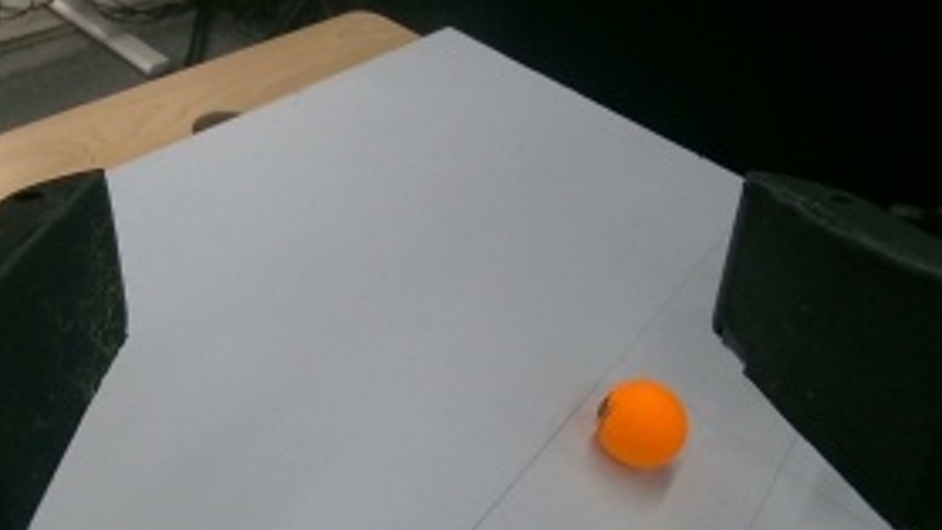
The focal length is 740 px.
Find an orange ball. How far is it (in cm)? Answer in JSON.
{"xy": [643, 423], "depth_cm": 32.5}
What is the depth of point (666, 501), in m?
0.337
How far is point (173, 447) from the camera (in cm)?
31.8
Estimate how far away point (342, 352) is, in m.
0.371
